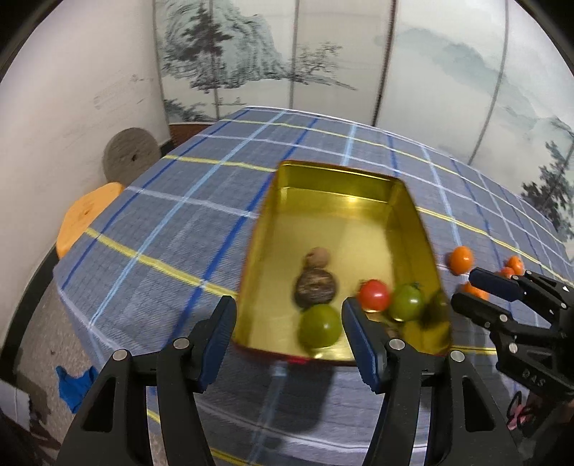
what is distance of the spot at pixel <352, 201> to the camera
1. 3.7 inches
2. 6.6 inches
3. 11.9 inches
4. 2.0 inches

3.

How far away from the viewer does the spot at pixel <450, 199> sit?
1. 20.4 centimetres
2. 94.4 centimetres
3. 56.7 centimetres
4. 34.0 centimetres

4.

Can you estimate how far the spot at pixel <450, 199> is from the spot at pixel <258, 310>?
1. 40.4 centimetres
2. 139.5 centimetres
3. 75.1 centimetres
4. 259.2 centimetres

1.

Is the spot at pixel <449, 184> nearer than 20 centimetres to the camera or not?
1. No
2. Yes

1.

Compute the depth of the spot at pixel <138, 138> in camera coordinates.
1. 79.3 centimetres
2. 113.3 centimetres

2.

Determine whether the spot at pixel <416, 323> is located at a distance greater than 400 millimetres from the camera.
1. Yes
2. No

2.

